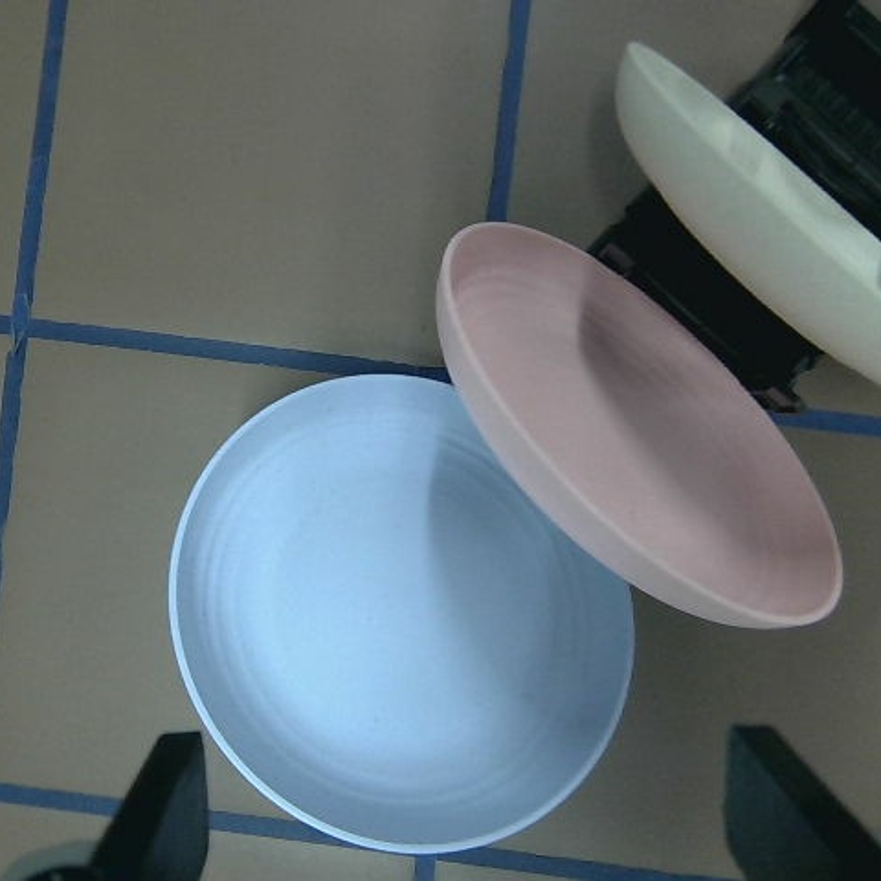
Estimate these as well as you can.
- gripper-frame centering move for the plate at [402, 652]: 0.4 in to the left / 2.5 in down
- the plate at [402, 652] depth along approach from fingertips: 8.8 in
